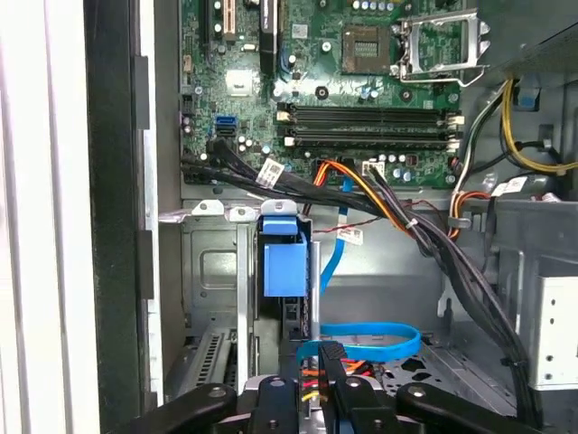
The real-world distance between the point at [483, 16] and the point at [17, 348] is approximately 19.9 inches.
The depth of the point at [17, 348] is 12.9 inches.
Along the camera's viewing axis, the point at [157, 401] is 6.6 inches out.
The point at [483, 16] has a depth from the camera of 11.7 inches.
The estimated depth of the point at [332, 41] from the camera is 12.2 inches.
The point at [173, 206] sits 11.1 inches from the camera.
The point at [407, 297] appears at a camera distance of 13.7 inches.
